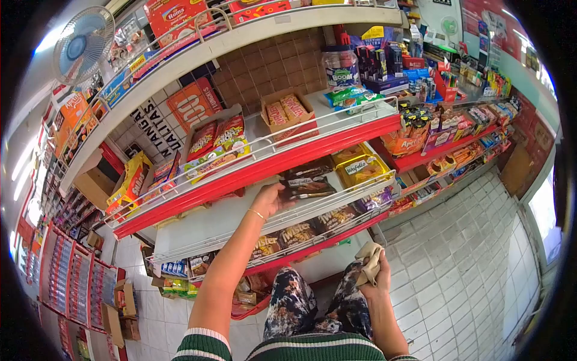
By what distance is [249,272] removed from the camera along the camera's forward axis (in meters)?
0.636

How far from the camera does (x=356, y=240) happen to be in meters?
0.963

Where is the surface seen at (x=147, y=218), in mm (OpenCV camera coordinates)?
(-376, 91, 387)

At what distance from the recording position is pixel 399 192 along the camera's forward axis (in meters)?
0.484

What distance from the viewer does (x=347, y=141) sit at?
37.0cm

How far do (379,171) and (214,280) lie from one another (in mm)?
486

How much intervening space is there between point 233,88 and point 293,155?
0.303m

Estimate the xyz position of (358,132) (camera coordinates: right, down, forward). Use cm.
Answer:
(15.2, -11.1, 36.0)

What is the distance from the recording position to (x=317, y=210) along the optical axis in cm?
48.5

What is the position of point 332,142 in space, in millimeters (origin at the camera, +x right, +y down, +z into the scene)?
(94, -87, 366)

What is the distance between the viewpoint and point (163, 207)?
0.376 m

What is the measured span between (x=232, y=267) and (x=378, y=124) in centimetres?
43.0

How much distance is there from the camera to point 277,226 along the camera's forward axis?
1.605ft

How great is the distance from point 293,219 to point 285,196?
0.071 meters

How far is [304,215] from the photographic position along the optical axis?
486 mm

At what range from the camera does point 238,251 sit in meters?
0.343

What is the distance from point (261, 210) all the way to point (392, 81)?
627 millimetres
